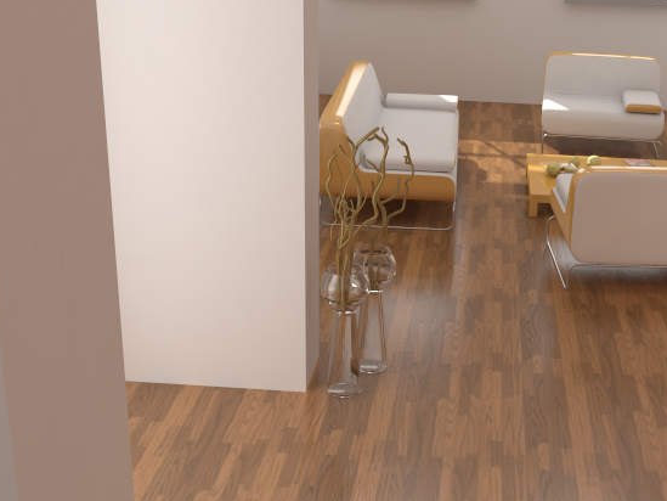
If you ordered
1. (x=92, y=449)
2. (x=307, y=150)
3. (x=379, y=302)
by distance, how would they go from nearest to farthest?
(x=92, y=449) < (x=307, y=150) < (x=379, y=302)

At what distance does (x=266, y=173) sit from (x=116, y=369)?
2161 millimetres

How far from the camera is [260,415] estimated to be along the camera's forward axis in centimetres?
432

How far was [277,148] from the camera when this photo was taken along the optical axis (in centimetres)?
416

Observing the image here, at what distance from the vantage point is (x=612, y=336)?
5031mm

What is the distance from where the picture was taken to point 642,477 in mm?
3855

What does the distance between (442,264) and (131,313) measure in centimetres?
204

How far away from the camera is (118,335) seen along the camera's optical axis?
6.94 ft

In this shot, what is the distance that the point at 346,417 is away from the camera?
429 cm

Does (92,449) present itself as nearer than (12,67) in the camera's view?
No

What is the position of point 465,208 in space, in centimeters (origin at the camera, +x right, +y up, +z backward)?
(85, 27, -689)

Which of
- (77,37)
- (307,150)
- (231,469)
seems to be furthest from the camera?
(307,150)

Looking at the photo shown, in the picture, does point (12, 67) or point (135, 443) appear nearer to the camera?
point (12, 67)

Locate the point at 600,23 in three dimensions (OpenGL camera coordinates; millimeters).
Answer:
(2390, 2027, -9561)

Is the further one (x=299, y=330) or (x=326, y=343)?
(x=326, y=343)

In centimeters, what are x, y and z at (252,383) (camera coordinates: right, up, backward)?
(-34, -56, -452)

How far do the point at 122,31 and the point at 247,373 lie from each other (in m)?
1.45

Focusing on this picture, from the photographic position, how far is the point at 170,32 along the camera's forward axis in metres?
4.07

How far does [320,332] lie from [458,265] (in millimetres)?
1171

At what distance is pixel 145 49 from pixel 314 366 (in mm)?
1511

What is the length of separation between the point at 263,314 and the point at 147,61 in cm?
109

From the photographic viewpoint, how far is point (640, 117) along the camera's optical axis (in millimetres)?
7943

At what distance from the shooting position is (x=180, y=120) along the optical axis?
4.18 metres
